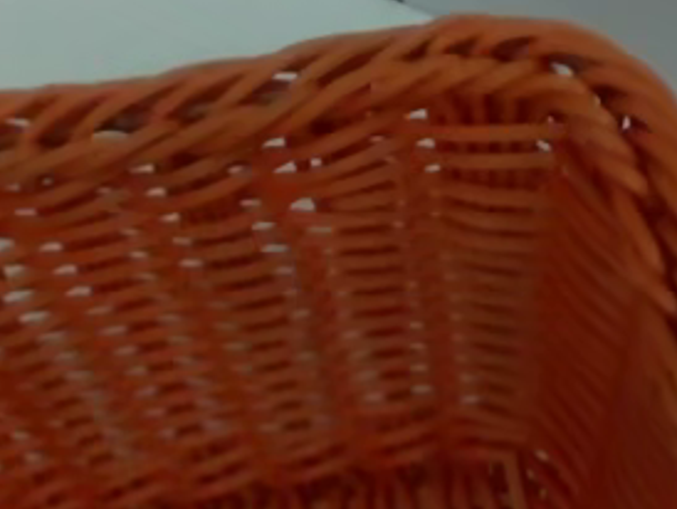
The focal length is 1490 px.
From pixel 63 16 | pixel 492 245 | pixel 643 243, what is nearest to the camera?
pixel 643 243

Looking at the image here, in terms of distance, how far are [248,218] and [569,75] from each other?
2.33 inches

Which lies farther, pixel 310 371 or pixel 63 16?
pixel 63 16

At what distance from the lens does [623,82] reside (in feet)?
0.712

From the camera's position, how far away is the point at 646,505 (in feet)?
0.694

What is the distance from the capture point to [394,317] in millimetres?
263

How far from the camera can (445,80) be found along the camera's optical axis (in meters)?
0.226

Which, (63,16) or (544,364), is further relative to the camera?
(63,16)

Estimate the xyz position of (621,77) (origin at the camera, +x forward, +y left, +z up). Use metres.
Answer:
(0.218, -0.041, 0.026)

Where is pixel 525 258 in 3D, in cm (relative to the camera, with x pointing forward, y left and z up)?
(24.4, -3.1, -0.1)

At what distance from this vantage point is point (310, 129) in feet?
0.776

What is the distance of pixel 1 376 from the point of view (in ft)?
0.918

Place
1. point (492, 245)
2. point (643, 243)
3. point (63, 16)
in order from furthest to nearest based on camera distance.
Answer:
point (63, 16) > point (492, 245) > point (643, 243)

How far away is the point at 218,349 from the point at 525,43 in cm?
8.3

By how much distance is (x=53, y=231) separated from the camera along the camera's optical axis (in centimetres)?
25.5

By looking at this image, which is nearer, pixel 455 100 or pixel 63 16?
pixel 455 100

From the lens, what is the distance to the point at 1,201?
251mm

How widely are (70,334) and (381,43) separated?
82 mm

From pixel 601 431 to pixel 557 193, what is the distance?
0.038 metres

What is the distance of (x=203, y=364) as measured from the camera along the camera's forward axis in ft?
0.898

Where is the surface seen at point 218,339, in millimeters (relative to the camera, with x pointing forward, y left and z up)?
(269, 21, -15)

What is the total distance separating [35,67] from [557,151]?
0.636 feet
